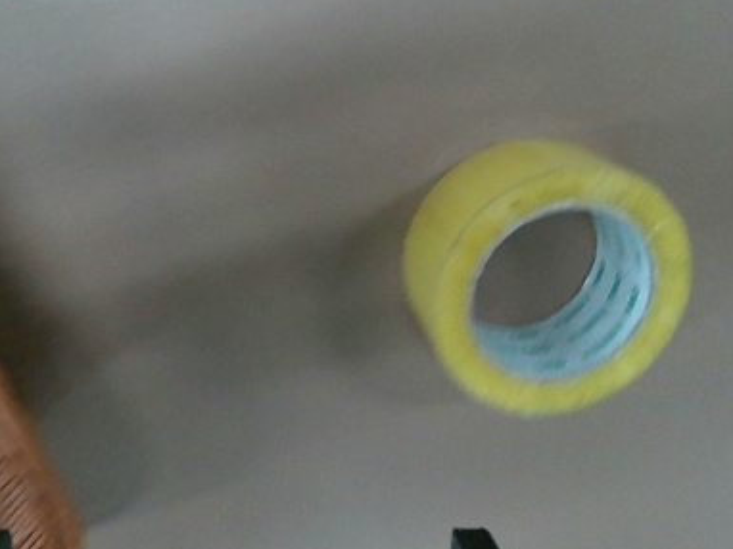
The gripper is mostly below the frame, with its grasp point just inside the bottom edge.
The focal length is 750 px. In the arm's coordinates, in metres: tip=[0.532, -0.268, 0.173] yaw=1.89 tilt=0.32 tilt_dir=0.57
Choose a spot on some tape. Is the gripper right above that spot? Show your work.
Tape: at (553, 365)
Spot straight below the gripper: (221, 248)
Error right in the image ≈ 0.147 m
Error up in the image ≈ -0.055 m
Image right, in the arm's axes = (cos(yaw), sin(yaw)) = (cos(1.89), sin(1.89)) = (-0.314, 0.949)
Image up, in the arm's axes = (-sin(yaw), cos(yaw)) = (-0.949, -0.314)
Move = error right × image right + error up × image up = 0.147 × (-0.314, 0.949) + (-0.055) × (-0.949, -0.314) = (0.006, 0.157) m
Goal = tip + move = (0.532, -0.268) + (0.006, 0.157) = (0.538, -0.111) m
Distance to move = √(0.006² + 0.157²) = 0.157 m
Lined up (within 0.02 m)? 0.157 ≥ 0.02, so no
